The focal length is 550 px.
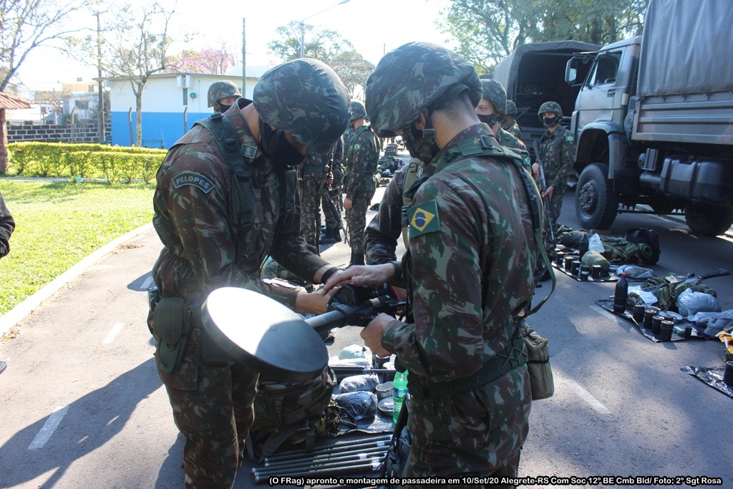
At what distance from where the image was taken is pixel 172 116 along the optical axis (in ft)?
123

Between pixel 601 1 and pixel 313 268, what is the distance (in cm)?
2269

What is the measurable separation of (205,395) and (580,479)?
2.18m

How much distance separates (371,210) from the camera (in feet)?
40.3

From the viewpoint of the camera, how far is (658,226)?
10.9 m

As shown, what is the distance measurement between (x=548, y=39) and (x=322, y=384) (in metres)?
25.5

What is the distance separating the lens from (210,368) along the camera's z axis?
7.24ft

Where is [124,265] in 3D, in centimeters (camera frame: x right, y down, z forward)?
(-340, 30, 769)

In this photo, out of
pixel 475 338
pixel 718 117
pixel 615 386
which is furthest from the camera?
pixel 718 117

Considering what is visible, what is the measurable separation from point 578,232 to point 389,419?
6244 mm

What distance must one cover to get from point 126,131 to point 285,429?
38.7m

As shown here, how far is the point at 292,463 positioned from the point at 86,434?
147 cm

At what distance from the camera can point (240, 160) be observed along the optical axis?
2.16 metres

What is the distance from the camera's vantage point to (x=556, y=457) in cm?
330

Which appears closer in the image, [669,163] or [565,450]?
[565,450]

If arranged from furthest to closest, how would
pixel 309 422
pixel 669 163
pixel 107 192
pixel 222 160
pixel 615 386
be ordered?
pixel 107 192
pixel 669 163
pixel 615 386
pixel 309 422
pixel 222 160

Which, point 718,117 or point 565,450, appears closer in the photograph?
point 565,450

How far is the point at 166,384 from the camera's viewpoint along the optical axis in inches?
89.5

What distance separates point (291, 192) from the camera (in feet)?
8.34

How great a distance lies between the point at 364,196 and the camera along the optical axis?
7488 millimetres

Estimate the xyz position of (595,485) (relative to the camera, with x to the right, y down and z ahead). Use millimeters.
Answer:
(1280, 1350, 3062)

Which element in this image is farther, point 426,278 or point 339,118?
point 339,118

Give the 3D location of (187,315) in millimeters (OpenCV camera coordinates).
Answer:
(-707, 279, 2156)
